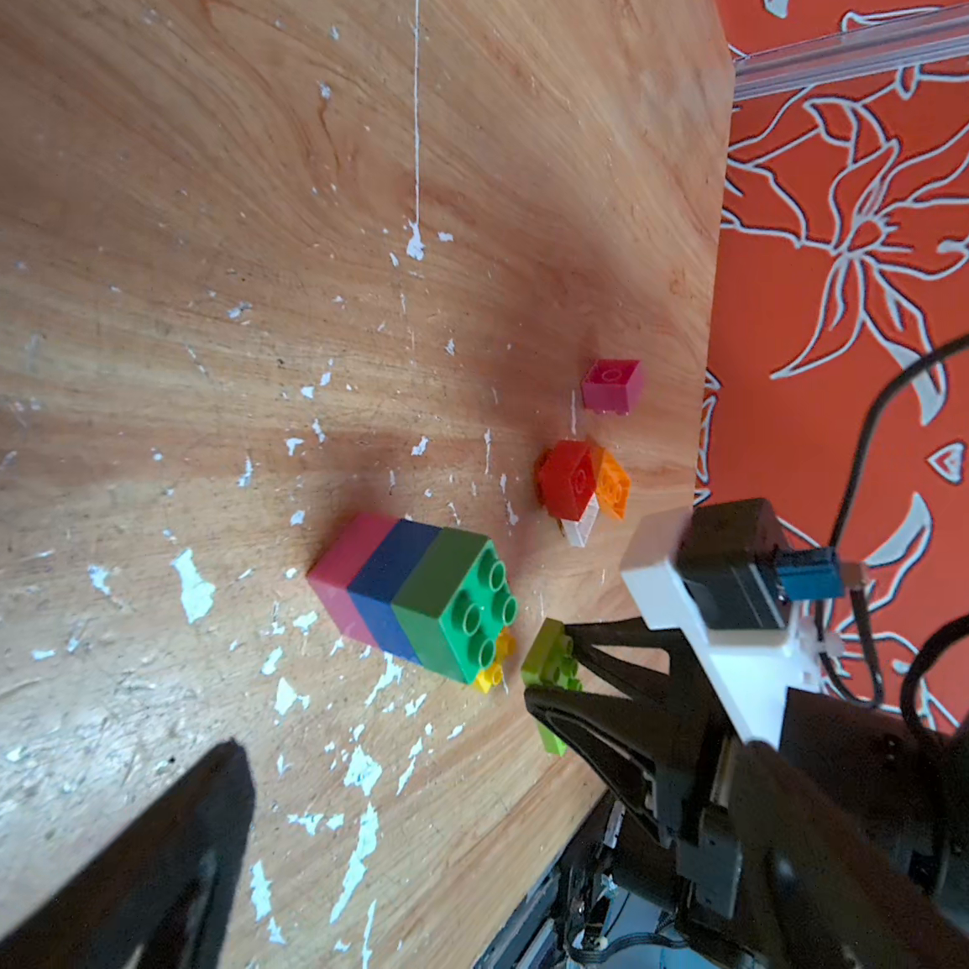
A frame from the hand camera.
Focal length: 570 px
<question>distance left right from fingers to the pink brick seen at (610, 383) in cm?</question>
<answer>right by 7.9 cm</answer>
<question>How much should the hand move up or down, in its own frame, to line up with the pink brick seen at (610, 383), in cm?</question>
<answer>down by 4.1 cm</answer>
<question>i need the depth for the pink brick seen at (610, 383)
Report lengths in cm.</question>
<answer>around 36.6 cm</answer>
